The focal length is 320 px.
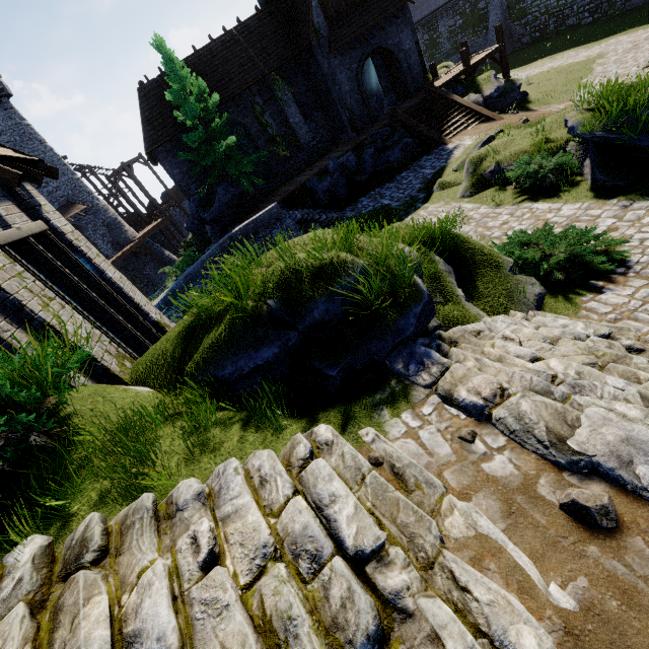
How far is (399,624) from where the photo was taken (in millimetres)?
2021

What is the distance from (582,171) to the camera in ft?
30.3

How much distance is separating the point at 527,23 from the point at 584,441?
5121 cm

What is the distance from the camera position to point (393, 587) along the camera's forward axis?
2148 mm

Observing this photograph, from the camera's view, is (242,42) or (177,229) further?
(177,229)

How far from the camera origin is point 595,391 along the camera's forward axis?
10.8ft

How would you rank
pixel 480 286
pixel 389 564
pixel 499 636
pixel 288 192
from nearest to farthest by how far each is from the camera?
pixel 499 636 < pixel 389 564 < pixel 480 286 < pixel 288 192

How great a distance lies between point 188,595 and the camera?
2209 mm

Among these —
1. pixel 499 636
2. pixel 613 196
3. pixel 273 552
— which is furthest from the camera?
pixel 613 196

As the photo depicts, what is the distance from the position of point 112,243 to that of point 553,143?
118ft

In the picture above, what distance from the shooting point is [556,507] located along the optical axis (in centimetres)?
247

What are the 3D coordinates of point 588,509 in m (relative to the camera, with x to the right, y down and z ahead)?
(1.87, 1.31, 2.29)

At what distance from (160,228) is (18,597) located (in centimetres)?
3987

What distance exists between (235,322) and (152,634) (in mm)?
3380

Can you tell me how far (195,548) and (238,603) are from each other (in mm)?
602

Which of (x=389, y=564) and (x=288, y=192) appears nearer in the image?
(x=389, y=564)

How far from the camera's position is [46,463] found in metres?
3.15

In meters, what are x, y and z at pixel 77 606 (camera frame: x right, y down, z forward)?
(-1.58, 1.81, 2.08)

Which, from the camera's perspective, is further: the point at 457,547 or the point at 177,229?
the point at 177,229

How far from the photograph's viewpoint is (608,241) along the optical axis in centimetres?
635

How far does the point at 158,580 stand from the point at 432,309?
4.12 m

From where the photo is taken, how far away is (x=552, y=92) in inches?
855

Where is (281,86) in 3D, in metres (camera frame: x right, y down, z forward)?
(-2.93, -16.18, 22.08)
